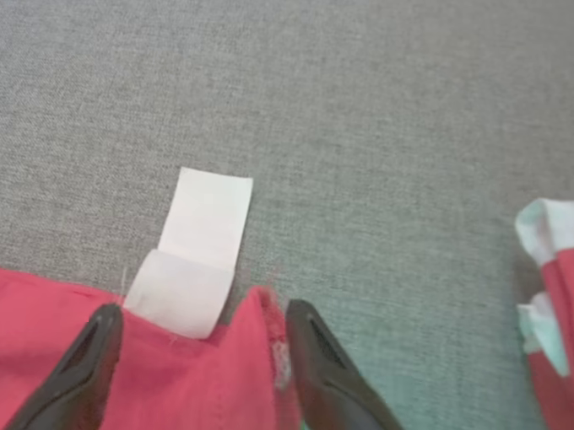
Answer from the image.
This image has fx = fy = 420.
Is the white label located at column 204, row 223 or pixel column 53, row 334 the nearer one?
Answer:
Pixel column 53, row 334.
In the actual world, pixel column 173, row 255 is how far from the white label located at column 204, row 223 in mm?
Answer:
16 mm.
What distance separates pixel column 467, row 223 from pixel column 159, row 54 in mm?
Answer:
130 mm.
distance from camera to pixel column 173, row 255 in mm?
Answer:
126 mm.
